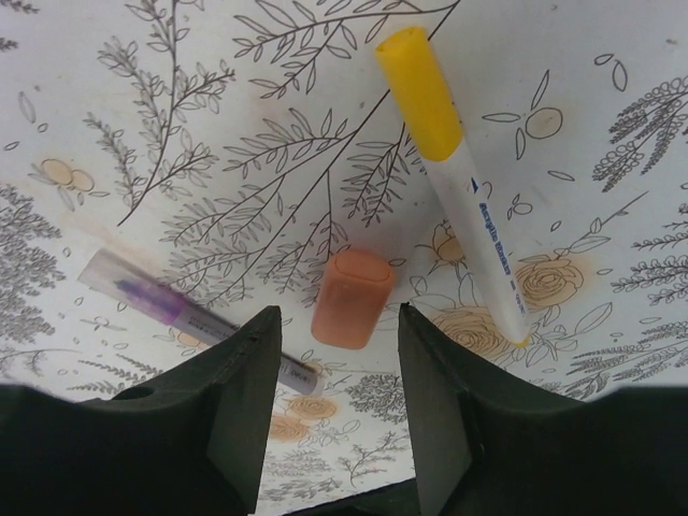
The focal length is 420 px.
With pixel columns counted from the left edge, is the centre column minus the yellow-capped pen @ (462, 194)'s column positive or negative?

Negative.

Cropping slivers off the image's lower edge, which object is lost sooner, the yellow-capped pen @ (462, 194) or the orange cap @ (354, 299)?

The orange cap.

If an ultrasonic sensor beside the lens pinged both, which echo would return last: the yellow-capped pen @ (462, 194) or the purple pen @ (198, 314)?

The purple pen.

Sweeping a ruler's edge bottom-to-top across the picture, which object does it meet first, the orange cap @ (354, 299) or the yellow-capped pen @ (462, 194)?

The orange cap.

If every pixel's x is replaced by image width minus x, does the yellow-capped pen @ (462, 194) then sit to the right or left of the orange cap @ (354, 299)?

Left.

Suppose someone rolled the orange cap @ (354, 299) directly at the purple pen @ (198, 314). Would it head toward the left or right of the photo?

Left.

